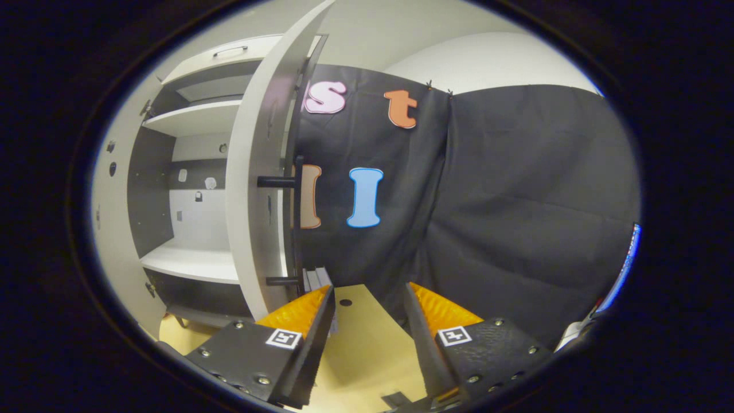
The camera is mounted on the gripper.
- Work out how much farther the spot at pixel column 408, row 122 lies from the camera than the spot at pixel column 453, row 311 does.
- The depth gap between the spot at pixel column 453, row 311 and the farther spot at pixel column 408, row 122 is 68.9cm.
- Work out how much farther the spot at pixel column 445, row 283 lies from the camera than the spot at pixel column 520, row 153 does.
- The depth gap between the spot at pixel column 520, row 153 and the farther spot at pixel column 445, row 283 is 26.4cm.
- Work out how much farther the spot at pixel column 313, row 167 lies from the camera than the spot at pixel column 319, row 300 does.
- The depth gap between the spot at pixel column 319, row 300 and the farther spot at pixel column 313, row 167 is 58.2cm.
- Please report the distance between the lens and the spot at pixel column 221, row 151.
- The distance from the camera to the spot at pixel column 221, row 151 is 37.9cm.
